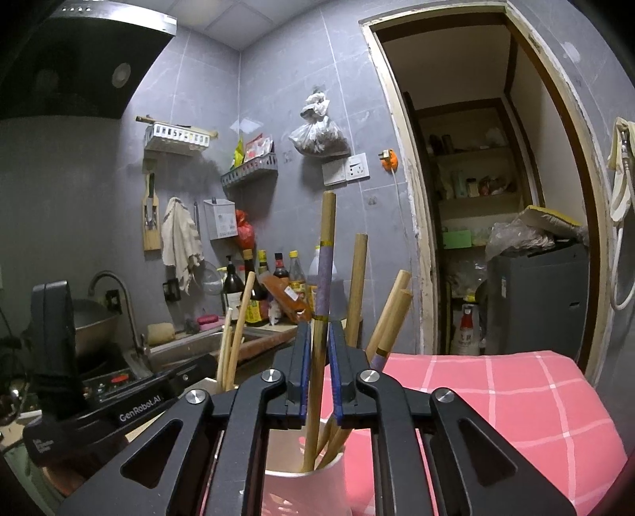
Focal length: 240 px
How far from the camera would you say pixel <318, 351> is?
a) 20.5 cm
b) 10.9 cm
b) 10.9 cm
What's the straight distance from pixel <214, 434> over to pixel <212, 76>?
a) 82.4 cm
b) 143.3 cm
b) 143.3 cm
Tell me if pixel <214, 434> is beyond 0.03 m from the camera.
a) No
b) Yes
b) Yes
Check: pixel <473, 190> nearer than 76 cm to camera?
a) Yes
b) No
b) No
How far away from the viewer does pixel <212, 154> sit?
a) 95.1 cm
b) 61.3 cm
a) 95.1 cm
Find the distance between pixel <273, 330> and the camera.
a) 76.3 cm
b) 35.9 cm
a) 76.3 cm
